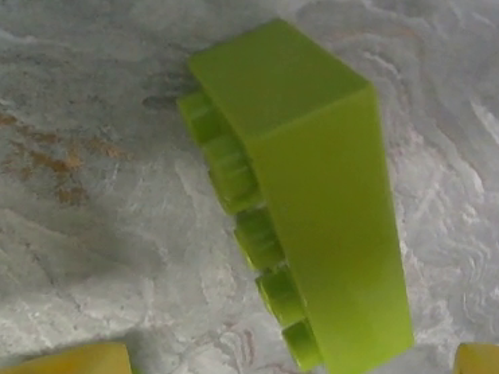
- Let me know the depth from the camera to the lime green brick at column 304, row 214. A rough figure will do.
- Approx. 8 centimeters.
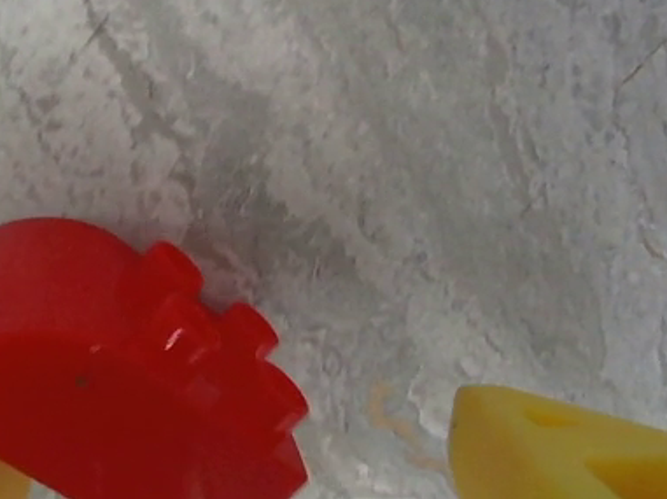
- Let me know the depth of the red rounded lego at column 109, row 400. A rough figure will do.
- Approx. 8 centimeters.
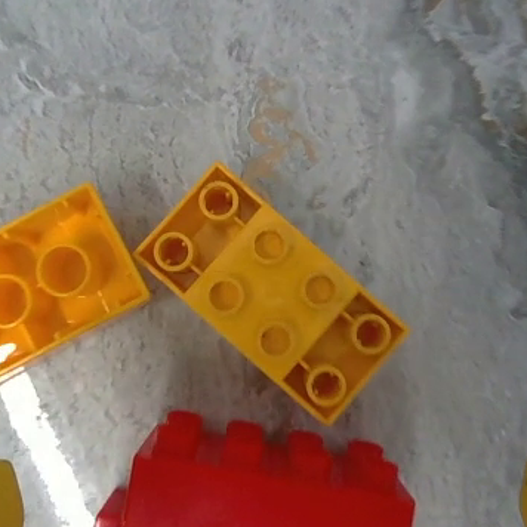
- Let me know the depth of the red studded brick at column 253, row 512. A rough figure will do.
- Approx. 13 centimeters.
